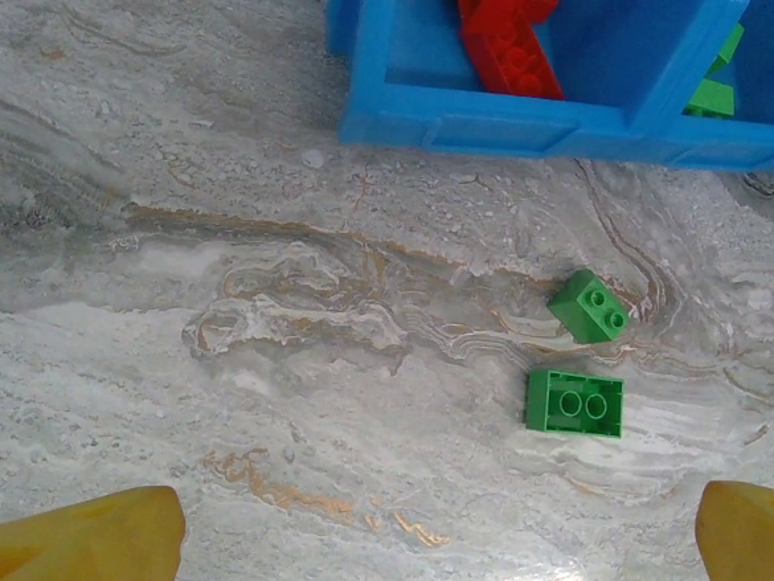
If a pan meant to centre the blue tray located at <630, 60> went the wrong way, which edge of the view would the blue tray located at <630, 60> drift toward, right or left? Right
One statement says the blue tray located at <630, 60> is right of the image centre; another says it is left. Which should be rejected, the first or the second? The second
